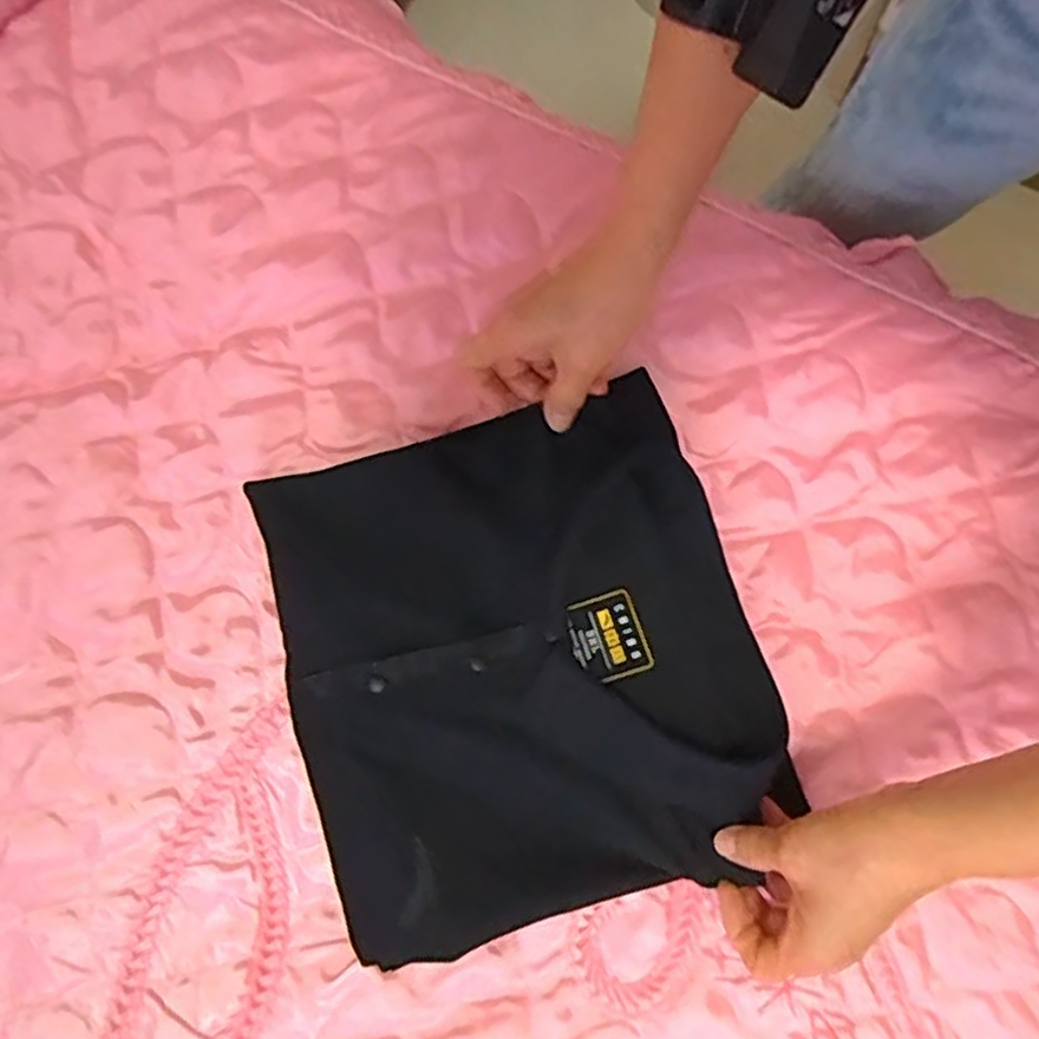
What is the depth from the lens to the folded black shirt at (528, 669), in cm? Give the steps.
Edge pixels: (460, 428), (588, 907)
Physical size across the line of sight ≈ 27.7 cm
Size in pixels = √((588 - 460)² + (907 - 428)²) = 496 px
Focal length ≈ 820 px
Depth = focal length · physical size / size in pixels = 820 · 27.7 / 496 = 45.8 cm
